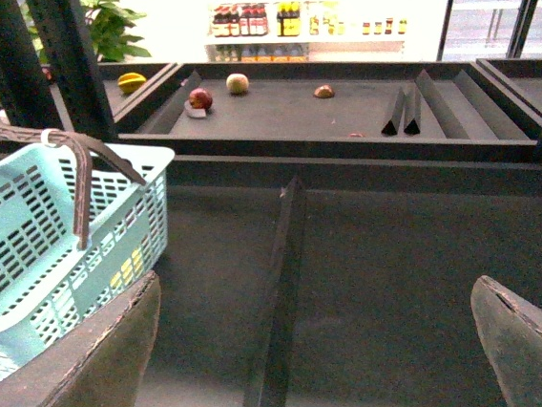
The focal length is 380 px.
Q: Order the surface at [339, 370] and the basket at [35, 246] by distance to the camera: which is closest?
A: the surface at [339, 370]
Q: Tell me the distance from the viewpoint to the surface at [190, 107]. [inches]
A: 50.4 in
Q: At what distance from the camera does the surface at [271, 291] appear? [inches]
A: 23.3 in
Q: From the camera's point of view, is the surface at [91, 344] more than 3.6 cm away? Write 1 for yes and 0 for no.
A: 1
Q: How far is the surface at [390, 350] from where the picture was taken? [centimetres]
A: 52.4 cm
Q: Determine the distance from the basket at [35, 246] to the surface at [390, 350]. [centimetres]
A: 61.5 cm
